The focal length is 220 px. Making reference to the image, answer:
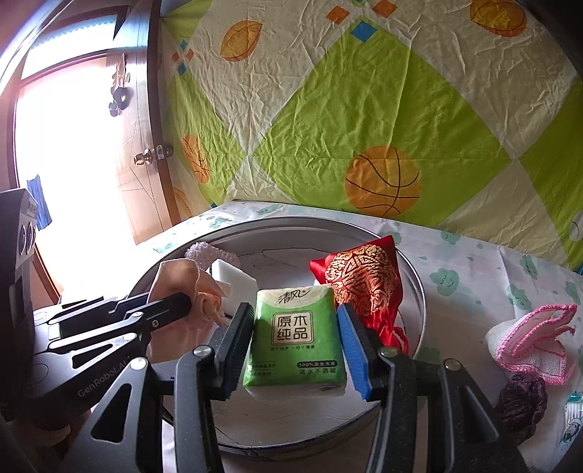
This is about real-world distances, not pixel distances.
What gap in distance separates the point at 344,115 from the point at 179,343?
403 mm

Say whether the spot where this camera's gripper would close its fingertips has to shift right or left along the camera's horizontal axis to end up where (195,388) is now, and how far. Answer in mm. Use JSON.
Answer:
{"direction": "left", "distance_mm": 32}

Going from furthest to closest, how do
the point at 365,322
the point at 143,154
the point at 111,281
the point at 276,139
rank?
the point at 143,154 → the point at 276,139 → the point at 111,281 → the point at 365,322

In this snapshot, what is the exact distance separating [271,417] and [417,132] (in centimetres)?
40.8

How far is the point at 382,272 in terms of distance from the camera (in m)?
0.17

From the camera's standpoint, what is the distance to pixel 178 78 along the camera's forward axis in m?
0.48

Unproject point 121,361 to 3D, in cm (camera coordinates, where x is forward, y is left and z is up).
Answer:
(7.0, 8.0, -5.1)

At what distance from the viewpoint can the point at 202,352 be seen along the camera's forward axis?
75 millimetres

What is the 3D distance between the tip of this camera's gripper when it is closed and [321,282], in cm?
7.4

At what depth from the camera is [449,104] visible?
22.5 centimetres

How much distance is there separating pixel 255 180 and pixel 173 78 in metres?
0.50

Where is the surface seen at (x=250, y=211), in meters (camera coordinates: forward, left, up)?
(0.547, 0.110, 0.098)

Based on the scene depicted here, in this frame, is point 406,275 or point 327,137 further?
point 327,137

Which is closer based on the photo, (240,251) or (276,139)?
(240,251)

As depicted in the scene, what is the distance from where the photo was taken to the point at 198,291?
5.74 inches

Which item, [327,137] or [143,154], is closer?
[327,137]

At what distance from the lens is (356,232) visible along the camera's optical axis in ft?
0.80

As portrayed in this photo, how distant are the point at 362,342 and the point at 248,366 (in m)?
0.05

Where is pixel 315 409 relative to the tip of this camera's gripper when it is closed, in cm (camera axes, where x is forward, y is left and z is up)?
(0.1, -1.4, -7.8)

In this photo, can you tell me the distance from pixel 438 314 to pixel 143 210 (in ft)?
3.78

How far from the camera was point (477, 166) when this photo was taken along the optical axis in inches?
10.00

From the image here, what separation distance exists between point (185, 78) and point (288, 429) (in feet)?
2.67

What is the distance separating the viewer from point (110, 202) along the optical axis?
1166 mm

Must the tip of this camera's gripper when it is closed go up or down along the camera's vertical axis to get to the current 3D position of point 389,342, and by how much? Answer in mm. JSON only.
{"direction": "down", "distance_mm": 30}

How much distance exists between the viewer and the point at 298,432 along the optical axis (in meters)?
0.12

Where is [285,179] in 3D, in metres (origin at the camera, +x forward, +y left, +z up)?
(0.485, 0.020, 0.160)

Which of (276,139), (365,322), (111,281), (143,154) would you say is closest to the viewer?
(365,322)
